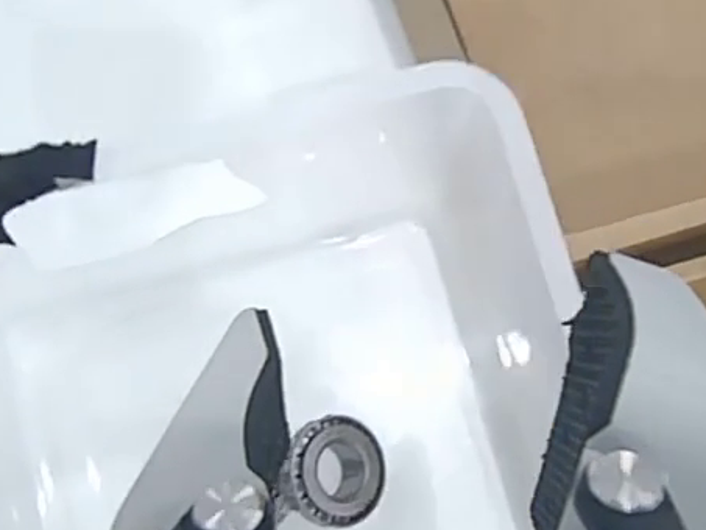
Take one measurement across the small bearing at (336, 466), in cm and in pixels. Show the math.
Actual size ≈ 3.7 cm
Edge pixels: (322, 526), (348, 418)
Size in the image = √((348 − 322)² + (526 − 418)²) = 111 px
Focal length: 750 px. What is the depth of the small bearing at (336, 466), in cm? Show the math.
Depth = focal length × actual size / size in the image = 750 × 3.7 / 111 = 25.0 cm
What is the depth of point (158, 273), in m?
0.29
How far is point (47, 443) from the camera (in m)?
0.27
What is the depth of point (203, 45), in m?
0.31
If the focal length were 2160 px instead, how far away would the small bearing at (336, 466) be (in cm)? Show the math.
Depth = focal length × actual size / size in the image = 2160 × 3.7 / 111 = 72.0 cm
